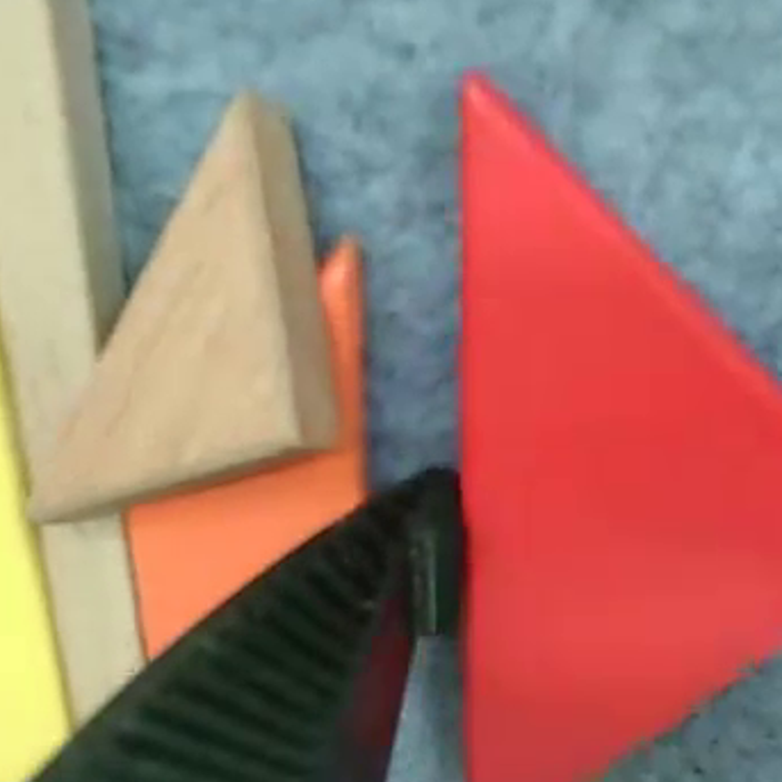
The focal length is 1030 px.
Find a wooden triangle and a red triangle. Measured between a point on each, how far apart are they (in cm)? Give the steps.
Wooden triangle: at (208, 388), depth ≈ 9.5 cm
Red triangle: at (664, 514), depth ≈ 10.4 cm
Offset across the image ≈ 4.5 cm
Depth offset = 10.4 − 9.5 = 0.9 cm
Distance = √(offset across the image² + depth offset²) = √(4.5² + 0.9²) = 4.6 cm
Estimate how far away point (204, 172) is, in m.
0.095
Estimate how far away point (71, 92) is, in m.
0.095
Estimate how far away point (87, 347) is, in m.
0.101
